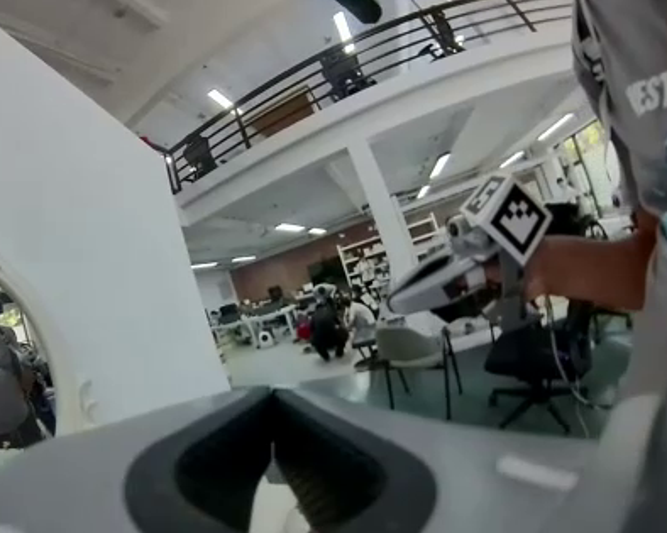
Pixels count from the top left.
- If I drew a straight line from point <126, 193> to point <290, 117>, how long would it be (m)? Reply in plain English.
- The distance separating point <126, 193> and point <290, 117> is roughly 2.73 metres.
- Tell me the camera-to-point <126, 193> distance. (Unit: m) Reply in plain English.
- The depth of point <126, 193> is 0.76 metres.
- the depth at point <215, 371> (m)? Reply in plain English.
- From the lens, point <215, 371> is about 1.01 metres away.
